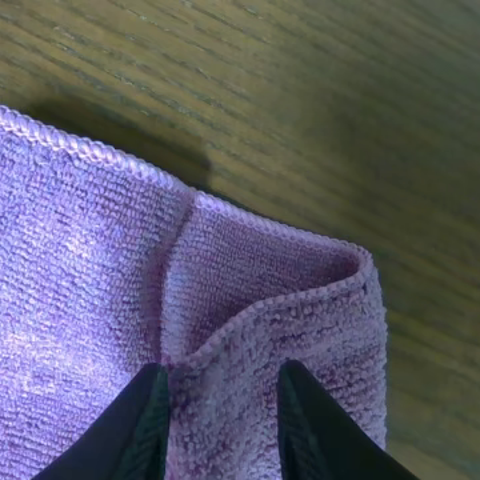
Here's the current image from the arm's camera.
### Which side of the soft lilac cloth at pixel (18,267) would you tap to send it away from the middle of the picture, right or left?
Right

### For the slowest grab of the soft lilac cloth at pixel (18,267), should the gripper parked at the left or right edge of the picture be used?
Right

